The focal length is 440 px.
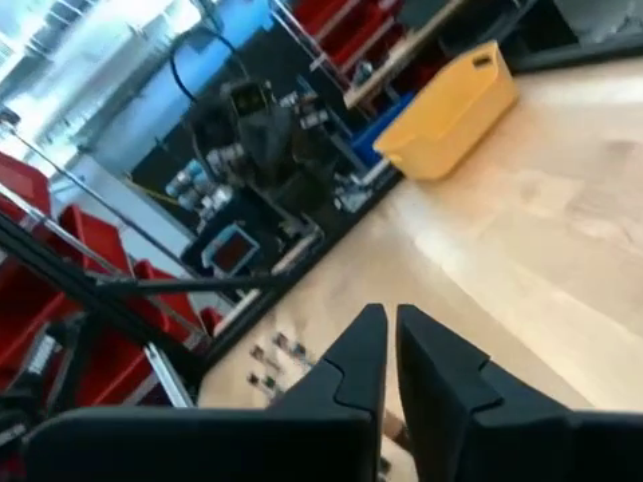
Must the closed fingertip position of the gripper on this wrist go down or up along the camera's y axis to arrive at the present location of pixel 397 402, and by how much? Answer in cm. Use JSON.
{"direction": "down", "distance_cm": 11.0}

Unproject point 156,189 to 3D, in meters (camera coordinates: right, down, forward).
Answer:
(-1.630, -0.510, 4.416)

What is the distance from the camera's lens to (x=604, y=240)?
0.296 metres

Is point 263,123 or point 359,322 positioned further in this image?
point 263,123

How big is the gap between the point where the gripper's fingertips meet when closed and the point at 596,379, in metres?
0.193

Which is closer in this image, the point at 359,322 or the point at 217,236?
the point at 359,322

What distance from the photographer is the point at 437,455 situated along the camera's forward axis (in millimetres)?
70

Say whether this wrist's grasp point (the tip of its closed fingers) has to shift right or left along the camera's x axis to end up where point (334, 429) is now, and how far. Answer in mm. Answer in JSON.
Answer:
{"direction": "left", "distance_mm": 17}

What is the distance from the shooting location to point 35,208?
5.131 ft

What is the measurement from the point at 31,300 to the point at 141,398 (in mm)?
460

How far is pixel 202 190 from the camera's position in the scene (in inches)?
117.17

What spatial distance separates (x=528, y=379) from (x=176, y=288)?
594 mm

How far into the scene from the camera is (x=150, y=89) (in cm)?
425.3

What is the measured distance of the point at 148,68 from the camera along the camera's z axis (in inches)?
162.96

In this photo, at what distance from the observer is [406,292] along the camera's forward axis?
0.452 metres

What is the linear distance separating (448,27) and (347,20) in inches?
31.35

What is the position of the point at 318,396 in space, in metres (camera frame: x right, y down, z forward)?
(0.000, 0.022, 0.061)

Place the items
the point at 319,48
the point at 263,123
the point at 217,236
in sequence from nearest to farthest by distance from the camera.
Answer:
the point at 263,123
the point at 217,236
the point at 319,48

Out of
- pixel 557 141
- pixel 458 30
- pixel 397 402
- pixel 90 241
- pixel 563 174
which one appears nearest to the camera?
pixel 397 402

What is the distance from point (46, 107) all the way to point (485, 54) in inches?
167.92

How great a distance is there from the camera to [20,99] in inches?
149.01

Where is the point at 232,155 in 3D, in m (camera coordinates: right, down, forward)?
(-0.104, -0.100, 0.520)

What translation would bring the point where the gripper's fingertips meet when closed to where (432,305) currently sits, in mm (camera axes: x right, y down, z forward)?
(86, 42, 295)

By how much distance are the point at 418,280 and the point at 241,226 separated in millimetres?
2423

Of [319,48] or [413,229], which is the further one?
[319,48]

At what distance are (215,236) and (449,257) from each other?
2.534m

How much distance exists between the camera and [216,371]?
2.430 ft
